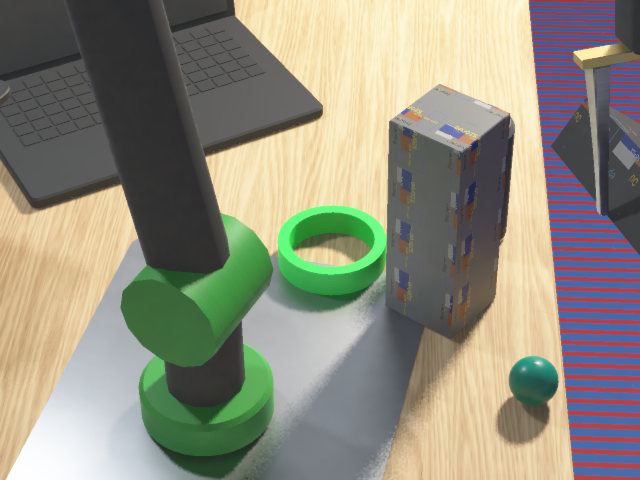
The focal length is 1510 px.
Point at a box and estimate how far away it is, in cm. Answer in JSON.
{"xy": [445, 208], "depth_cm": 118.6}
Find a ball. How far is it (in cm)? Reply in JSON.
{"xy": [533, 380], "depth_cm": 118.1}
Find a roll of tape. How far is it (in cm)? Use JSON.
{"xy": [335, 275], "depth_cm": 129.8}
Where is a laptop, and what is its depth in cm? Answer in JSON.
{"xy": [64, 109], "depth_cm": 151.8}
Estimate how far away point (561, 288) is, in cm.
274.0
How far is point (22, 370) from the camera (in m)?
1.245
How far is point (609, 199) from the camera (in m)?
0.872
